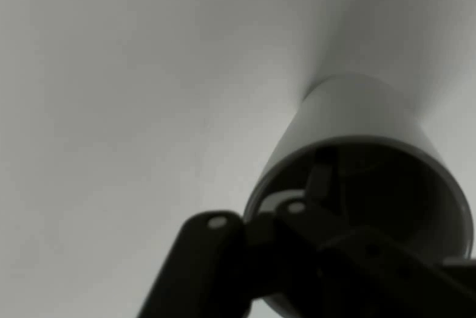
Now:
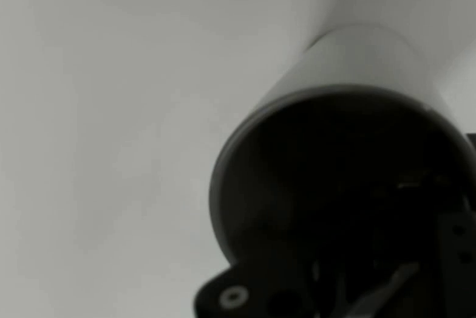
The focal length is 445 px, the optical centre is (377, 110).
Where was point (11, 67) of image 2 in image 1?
[155, 219]
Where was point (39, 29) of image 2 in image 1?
[182, 191]
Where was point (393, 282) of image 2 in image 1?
on the gripper
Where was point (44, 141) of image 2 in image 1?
hidden
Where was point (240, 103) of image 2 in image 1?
hidden
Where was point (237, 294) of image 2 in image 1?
on the gripper
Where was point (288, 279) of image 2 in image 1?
on the gripper
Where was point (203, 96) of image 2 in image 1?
hidden
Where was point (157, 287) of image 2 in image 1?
out of view
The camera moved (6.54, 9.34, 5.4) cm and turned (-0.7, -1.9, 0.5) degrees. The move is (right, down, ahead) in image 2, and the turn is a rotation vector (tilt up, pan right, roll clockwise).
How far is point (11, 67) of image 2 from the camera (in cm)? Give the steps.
In image 1: (155, 219)
Lens distortion: small
Without the rotation = (155, 219) rotated by (0.7, 1.9, -0.5) degrees = (175, 213)
Parallax in x = 175 - 11 = 164 px
Pixels from centre = 175 - 377 = -202 px
Depth = (focal length * move right - pixels from centre * move ahead) / parallax = (445 * 6.54 - (-202) * 5.4) / 164 = (2910.3 - (-1090.8)) / 164 = 4001.1 / 164 = 24.4 cm
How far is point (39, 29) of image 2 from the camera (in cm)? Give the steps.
In image 1: (182, 191)
Lens distortion: small
Without the rotation = (182, 191) rotated by (0.7, 1.9, -0.5) degrees = (200, 186)
Parallax in x = 200 - 39 = 161 px
Pixels from centre = 200 - 377 = -177 px
Depth = (focal length * move right - pixels from centre * move ahead) / parallax = (445 * 6.54 - (-177) * 5.4) / 161 = (2910.3 - (-955.8)) / 161 = 3866.1 / 161 = 24.0 cm
